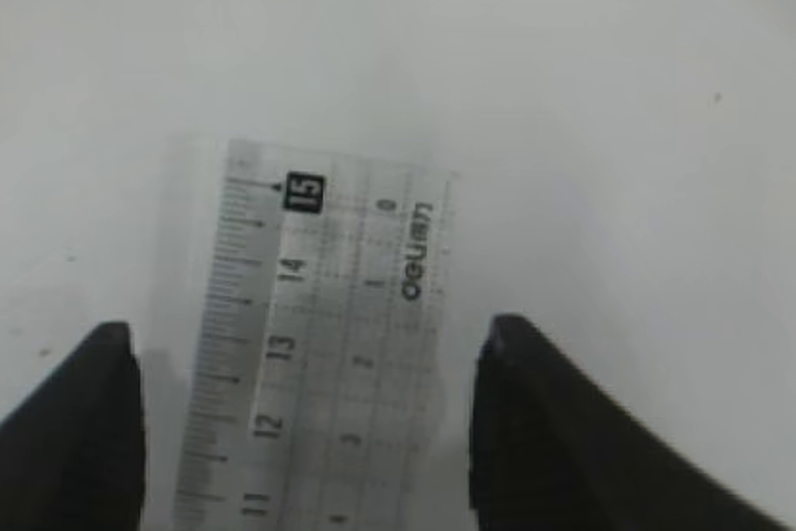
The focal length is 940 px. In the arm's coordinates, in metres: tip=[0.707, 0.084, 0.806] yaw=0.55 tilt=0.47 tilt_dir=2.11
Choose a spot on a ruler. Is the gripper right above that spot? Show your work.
Ruler: at (318, 379)
Spot straight below the gripper: (301, 335)
Error right in the image ≈ 0.002 m
Error up in the image ≈ -0.006 m
Image right, in the arm's axes = (cos(yaw), sin(yaw)) = (cos(0.55), sin(0.55)) = (0.853, 0.523)
Image up, in the arm's axes = (-sin(yaw), cos(yaw)) = (-0.523, 0.853)
Move = error right × image right + error up × image up = 0.002 × (0.853, 0.523) + (-0.006) × (-0.523, 0.853) = (0.005, -0.004) m
Target = tip + move = (0.707, 0.084) + (0.005, -0.004) = (0.712, 0.080) m
Length of the move = √(0.005² + (-0.004)²) = 0.006 m
Lined up (within 0.02 m)? 0.006 < 0.02, so yes
